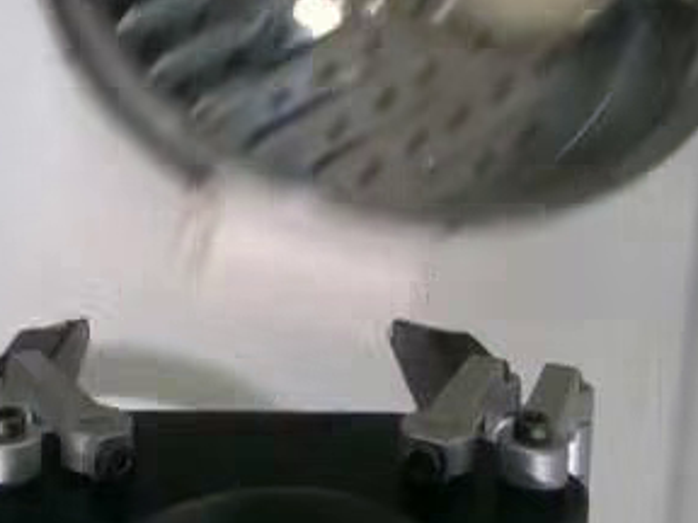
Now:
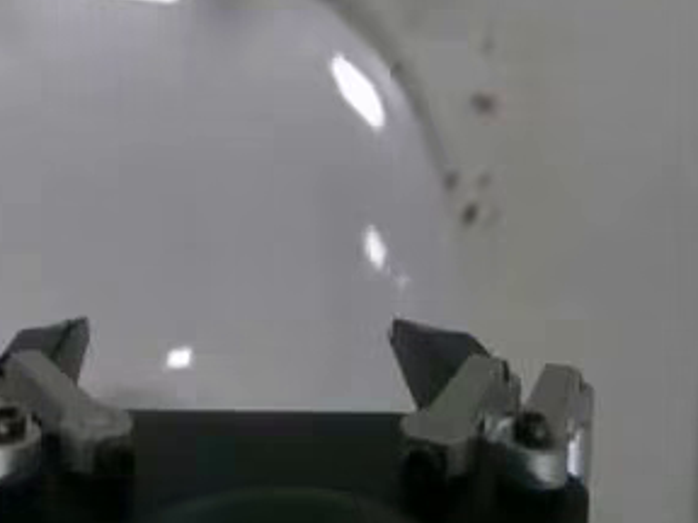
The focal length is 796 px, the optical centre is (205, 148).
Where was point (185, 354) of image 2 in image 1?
out of view
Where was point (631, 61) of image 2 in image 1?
hidden
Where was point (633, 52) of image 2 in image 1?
hidden
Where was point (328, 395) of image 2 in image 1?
out of view
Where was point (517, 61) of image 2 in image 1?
hidden
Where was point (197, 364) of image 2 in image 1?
out of view
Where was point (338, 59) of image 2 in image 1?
hidden
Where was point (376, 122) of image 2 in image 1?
out of view
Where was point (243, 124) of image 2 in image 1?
out of view
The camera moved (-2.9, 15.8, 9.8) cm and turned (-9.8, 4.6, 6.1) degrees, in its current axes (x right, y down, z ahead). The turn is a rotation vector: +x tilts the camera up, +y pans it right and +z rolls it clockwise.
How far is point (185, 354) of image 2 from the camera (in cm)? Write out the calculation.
Same point in image 1: out of view, so can't triangulate
Depth by eye: about 37.0 cm
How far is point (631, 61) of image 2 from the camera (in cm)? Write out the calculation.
Same point in image 1: hidden, so can't triangulate
Depth by eye: about 42.2 cm
